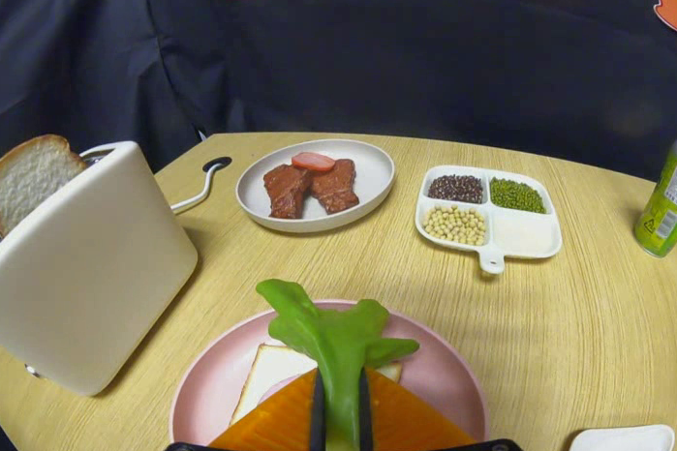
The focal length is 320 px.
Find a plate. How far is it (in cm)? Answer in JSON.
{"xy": [375, 165], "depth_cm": 42.5}
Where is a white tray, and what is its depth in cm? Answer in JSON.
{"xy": [521, 232], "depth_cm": 28.9}
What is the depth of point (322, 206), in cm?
37.4
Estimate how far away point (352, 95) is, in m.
0.608
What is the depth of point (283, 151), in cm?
46.0
